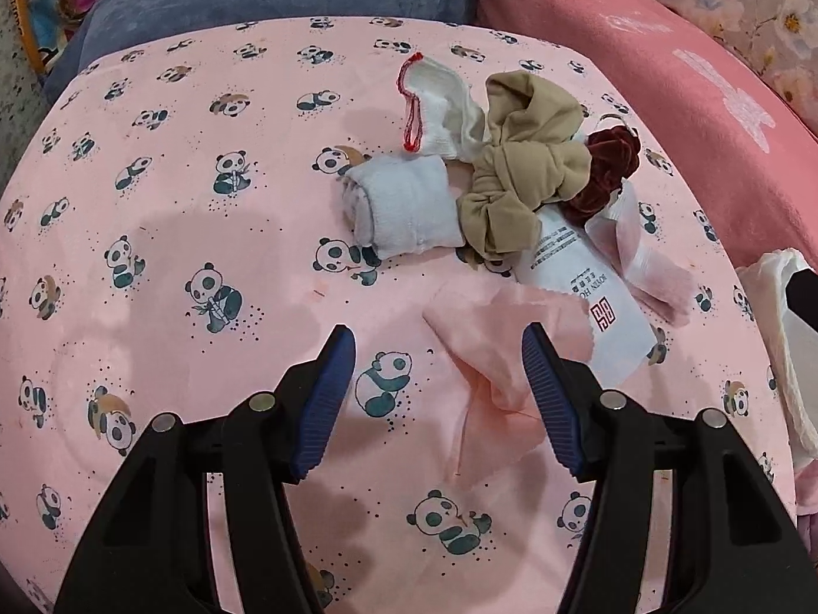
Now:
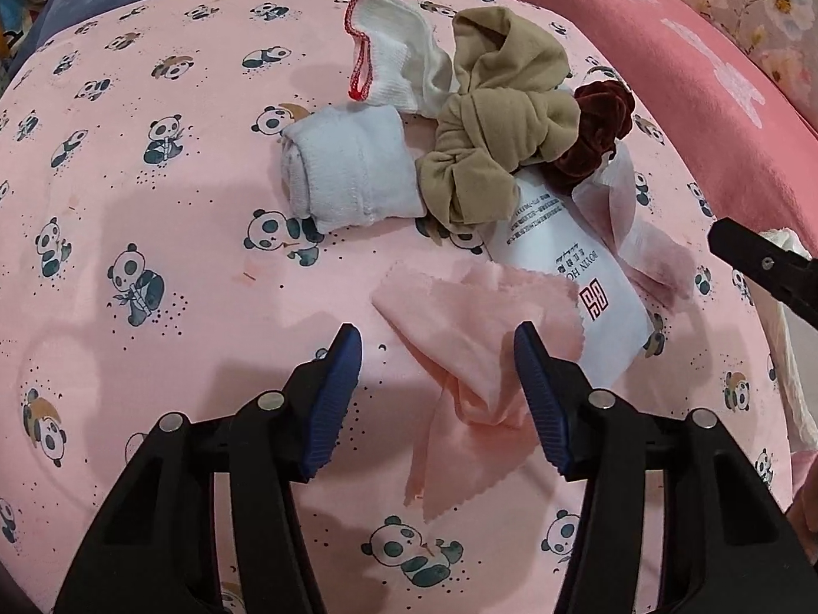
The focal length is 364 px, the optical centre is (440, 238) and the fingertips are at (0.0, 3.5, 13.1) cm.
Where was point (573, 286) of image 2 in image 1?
[585, 303]
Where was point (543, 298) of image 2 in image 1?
[559, 313]
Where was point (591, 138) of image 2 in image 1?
[601, 179]
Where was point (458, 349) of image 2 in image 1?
[487, 353]
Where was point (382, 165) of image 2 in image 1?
[430, 205]
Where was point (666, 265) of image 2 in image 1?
[668, 285]
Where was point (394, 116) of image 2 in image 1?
[440, 165]
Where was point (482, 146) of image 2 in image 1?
[511, 189]
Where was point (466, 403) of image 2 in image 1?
[494, 398]
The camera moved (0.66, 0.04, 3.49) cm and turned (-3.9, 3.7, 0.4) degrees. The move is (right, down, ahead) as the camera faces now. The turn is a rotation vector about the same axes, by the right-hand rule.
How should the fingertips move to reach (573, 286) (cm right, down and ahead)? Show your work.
Same point in image 1: (585, 303)
Lens distortion: too large to triangulate
Depth ~ 13.9 cm
Right of the camera ~ 5.4 cm
Down from the camera ~ 1.9 cm
From the fingertips = (right, down, depth) - fingertips = (5.4, 1.9, 13.9) - (0.0, 3.5, 13.1) = (5.4, -1.6, 0.8) cm
Between the fingers? no
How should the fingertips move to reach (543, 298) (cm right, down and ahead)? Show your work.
Same point in image 1: (559, 313)
Lens distortion: too large to triangulate
Depth ~ 13.4 cm
Right of the camera ~ 4.0 cm
Down from the camera ~ 2.3 cm
From the fingertips = (right, down, depth) - fingertips = (4.0, 2.3, 13.4) - (0.0, 3.5, 13.1) = (4.0, -1.2, 0.3) cm
Between the fingers? maybe
